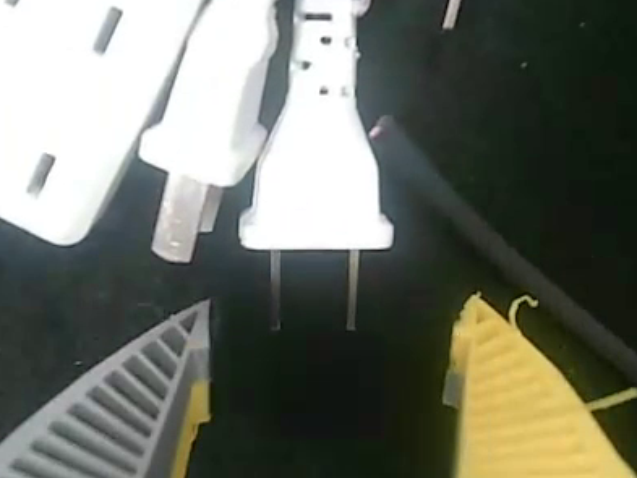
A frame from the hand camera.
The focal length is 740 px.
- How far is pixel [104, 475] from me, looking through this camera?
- 0.089 m.
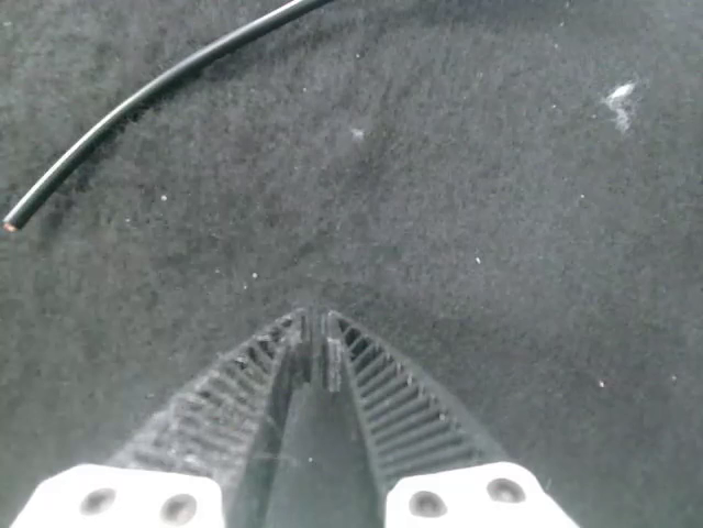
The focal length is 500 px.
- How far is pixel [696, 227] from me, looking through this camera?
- 0.139 m.
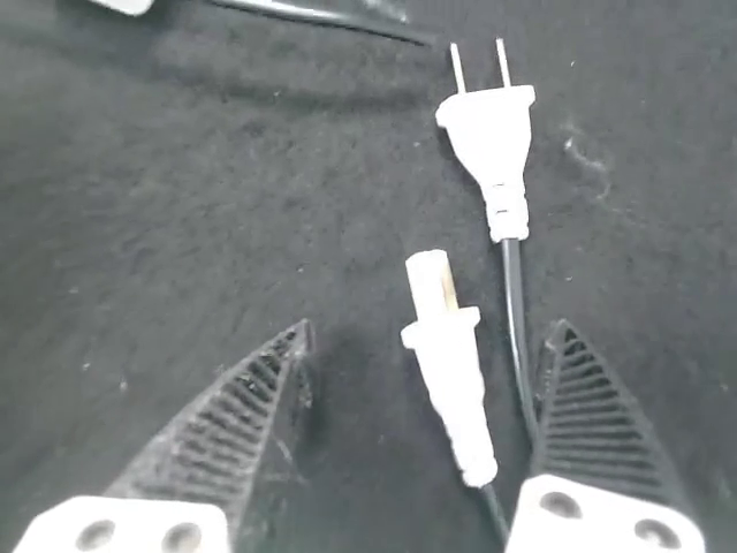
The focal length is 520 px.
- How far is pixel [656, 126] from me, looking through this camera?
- 0.152 m.
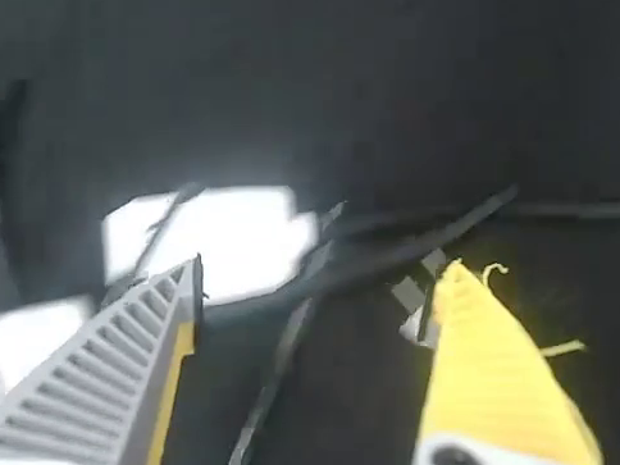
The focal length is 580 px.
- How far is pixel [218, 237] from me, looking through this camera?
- 0.172 m.
